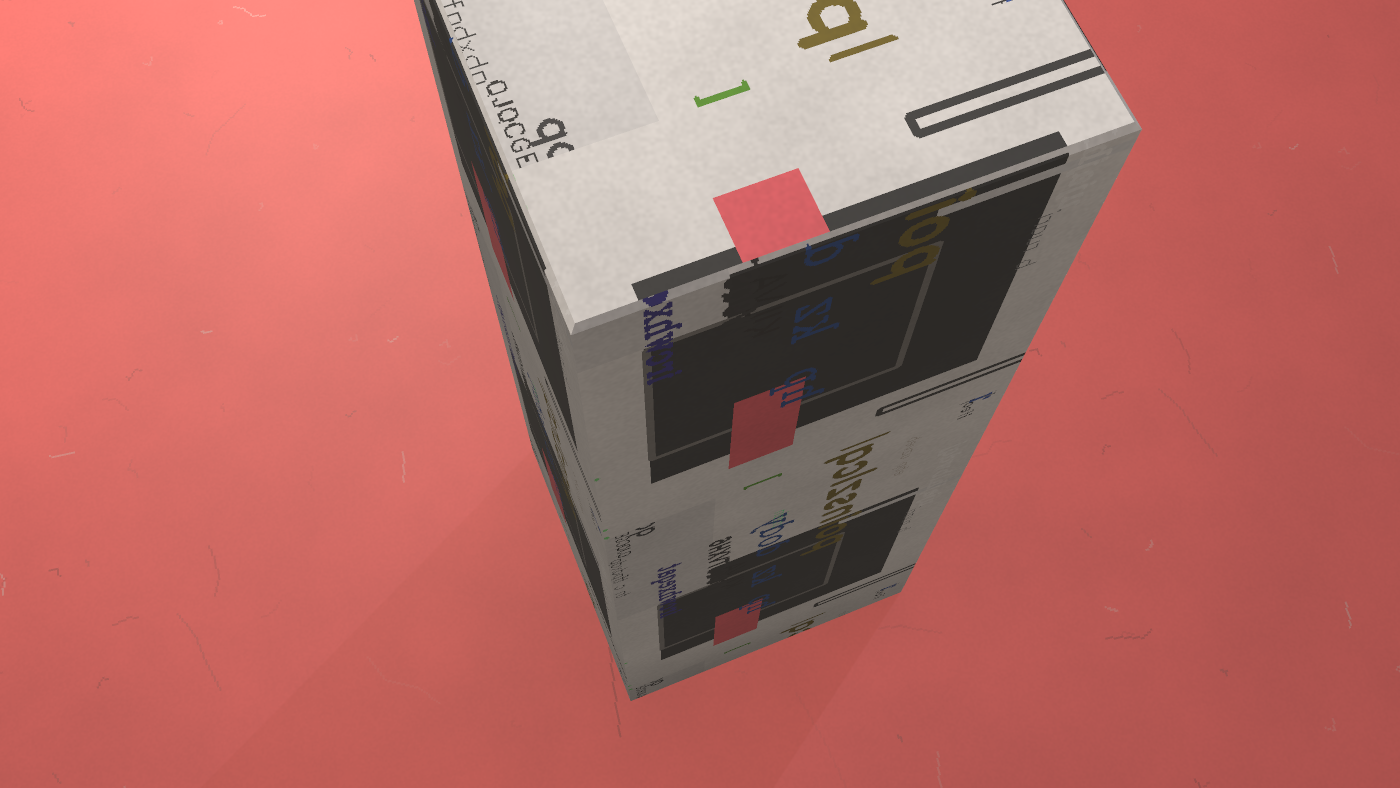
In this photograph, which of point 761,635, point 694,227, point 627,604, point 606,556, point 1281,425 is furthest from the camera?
point 1281,425

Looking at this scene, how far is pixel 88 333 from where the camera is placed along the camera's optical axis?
38.1 centimetres

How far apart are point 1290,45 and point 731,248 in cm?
31.4

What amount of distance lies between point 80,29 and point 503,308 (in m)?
0.22

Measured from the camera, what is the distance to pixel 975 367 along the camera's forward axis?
224mm

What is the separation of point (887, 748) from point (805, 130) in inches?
8.25

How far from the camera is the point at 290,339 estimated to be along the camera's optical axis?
1.251ft

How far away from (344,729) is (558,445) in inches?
4.94

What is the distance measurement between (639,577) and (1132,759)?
0.15 meters

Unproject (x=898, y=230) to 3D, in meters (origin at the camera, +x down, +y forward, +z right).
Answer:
(-0.018, 0.169, 0.022)

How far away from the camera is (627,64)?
0.563ft

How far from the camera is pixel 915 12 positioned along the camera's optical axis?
0.574ft

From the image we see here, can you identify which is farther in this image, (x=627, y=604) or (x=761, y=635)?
(x=761, y=635)

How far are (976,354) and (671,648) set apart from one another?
121 mm

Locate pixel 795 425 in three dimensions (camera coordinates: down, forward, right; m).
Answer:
(0.005, 0.216, 0.014)

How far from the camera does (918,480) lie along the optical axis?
27.0cm

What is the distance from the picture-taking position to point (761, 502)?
0.24 metres

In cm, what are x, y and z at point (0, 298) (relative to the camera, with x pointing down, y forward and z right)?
(-2.5, 38.5, -18.0)

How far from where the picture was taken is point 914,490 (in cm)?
27.6

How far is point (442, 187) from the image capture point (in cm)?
39.9

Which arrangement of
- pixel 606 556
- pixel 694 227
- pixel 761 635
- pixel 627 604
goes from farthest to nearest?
pixel 761 635, pixel 627 604, pixel 606 556, pixel 694 227

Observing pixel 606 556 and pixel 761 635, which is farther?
pixel 761 635
